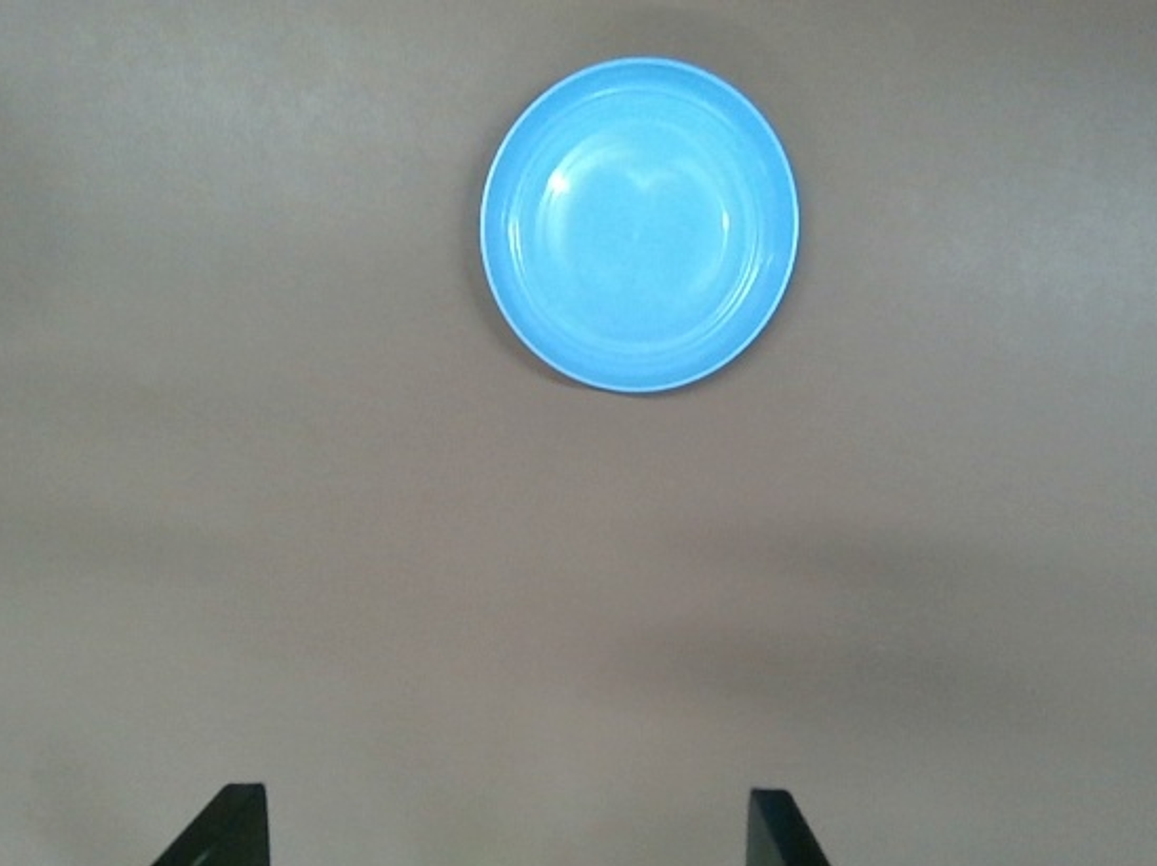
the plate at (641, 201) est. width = 0.199 m
